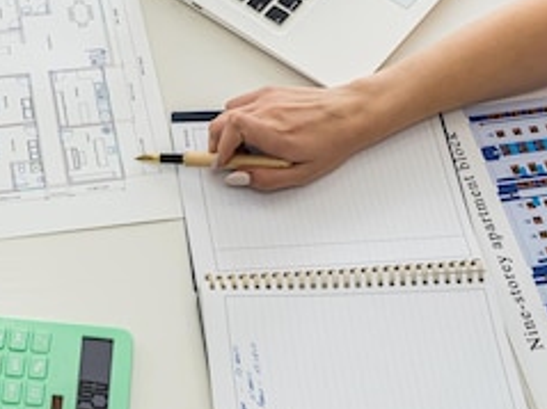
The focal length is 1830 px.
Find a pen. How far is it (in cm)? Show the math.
Position in the image: (213, 161)
Edges: (138, 158), (289, 163)
Span in the image = sqrt((289 - 138)**2 + (163 - 158)**2) = 151 px
True span ~ 11.2 cm
Depth = focal length * true span / span in the image = 1830 * 11.2 / 151 = 135.7 cm
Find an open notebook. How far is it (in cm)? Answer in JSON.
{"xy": [353, 332], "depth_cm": 128.7}
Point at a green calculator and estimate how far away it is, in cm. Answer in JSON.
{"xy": [10, 382], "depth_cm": 126.4}
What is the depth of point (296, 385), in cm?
126.5
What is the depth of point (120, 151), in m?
1.39
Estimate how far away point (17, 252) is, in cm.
133.0
